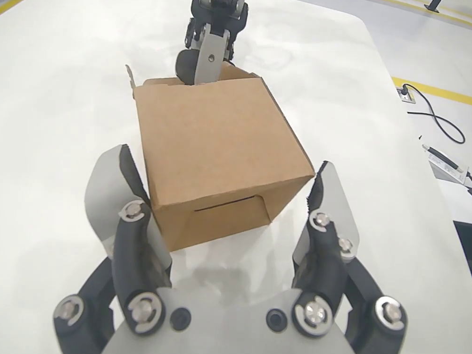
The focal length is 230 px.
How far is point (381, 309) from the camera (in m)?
0.07
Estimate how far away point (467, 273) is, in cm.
17.7
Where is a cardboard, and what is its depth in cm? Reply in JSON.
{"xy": [224, 159], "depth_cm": 10.5}
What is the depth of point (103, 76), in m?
0.25
